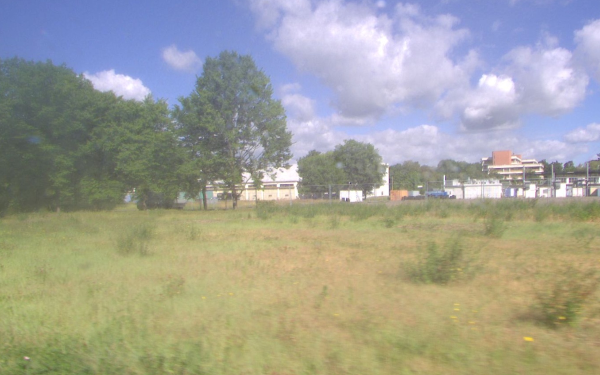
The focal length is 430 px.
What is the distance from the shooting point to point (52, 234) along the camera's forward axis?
15.8 metres

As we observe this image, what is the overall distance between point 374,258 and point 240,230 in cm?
854

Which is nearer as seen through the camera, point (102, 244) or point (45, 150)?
point (102, 244)

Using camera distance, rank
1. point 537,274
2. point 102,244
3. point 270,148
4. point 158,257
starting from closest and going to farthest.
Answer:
point 537,274 → point 158,257 → point 102,244 → point 270,148

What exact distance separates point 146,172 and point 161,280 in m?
29.2

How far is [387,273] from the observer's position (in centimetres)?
781

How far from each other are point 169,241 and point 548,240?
11.5 meters

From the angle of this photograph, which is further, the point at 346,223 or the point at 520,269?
the point at 346,223

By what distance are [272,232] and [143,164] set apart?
2333cm

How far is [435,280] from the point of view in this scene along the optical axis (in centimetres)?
712

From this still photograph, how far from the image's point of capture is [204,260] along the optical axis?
10.1 meters

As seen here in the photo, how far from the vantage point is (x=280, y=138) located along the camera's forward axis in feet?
101

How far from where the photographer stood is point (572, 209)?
1846 centimetres

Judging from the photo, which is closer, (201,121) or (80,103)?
(201,121)

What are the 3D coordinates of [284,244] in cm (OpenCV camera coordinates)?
(-43, 157, 1241)

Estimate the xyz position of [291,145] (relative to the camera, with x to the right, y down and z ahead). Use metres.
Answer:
(-0.61, -2.81, 30.44)

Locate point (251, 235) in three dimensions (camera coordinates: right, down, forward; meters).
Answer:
(-1.73, 1.62, 15.30)

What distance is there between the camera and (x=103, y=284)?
285 inches

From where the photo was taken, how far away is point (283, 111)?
31823mm

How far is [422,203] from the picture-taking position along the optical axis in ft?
82.7

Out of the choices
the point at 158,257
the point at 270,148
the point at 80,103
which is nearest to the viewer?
the point at 158,257

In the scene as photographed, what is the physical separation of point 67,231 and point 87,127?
27573 mm

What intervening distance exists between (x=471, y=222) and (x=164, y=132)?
29.3 meters
